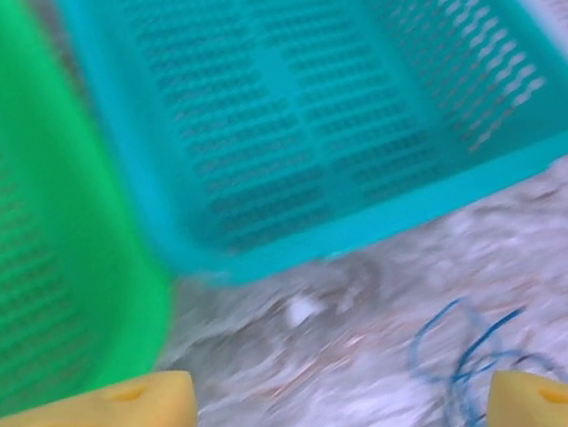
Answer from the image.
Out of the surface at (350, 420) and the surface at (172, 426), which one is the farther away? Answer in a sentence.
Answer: The surface at (350, 420) is the more distant one.
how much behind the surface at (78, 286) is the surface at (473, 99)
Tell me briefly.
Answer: Approximately 4.9 cm.
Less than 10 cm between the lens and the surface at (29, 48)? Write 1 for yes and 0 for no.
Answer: 0
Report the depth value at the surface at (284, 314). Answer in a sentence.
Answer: It's roughly 30.4 cm from the lens.
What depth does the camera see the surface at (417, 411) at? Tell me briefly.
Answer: Depth: 28.6 cm.
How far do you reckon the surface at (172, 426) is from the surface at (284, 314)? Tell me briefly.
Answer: approx 22.2 cm
